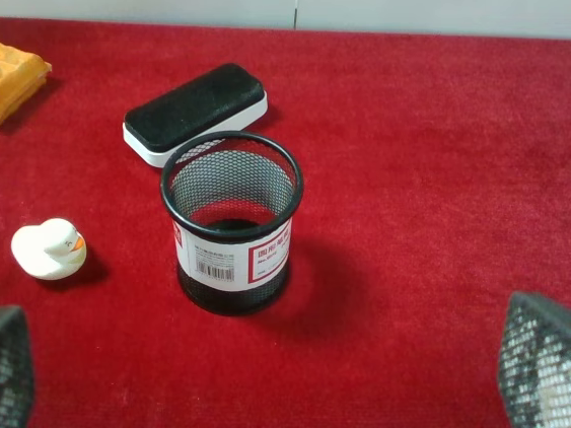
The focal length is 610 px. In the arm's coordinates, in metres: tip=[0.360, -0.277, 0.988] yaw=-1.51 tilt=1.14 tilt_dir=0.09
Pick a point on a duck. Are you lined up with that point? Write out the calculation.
Duck: pixel (49, 248)
Where the gripper would land, going straight down: below the image
Gap right in the image ≈ -0.155 m
Gap up in the image ≈ 0.198 m
Image right, in the arm's axes = (cos(yaw), sin(yaw)) = (cos(-1.51), sin(-1.51)) = (0.061, -0.998)
Image up, in the arm's axes = (-sin(yaw), cos(yaw)) = (0.998, 0.061)
Move = gap right * image right + gap up * image up = -0.155 * (0.061, -0.998) + 0.198 * (0.998, 0.061) = (0.188, 0.167) m
Goal = tip + move = (0.360, -0.277) + (0.188, 0.167) = (0.548, -0.110) m
Distance to move = sqrt(0.188^2 + 0.167^2) = 0.251 m
Lined up (within 0.02 m)? 0.251 >= 0.02, so no
